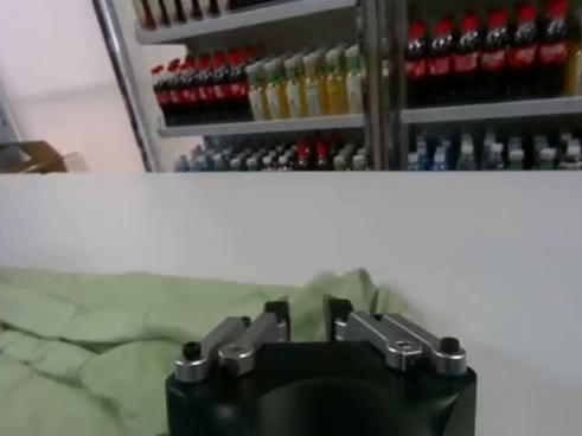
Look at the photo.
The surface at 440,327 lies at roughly 0.31 m from the camera.
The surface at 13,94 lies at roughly 2.76 m from the camera.
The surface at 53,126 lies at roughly 2.75 m from the camera.
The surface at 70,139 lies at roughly 2.74 m from the camera.
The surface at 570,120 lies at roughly 1.24 m from the camera.
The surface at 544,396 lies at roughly 0.24 m from the camera.
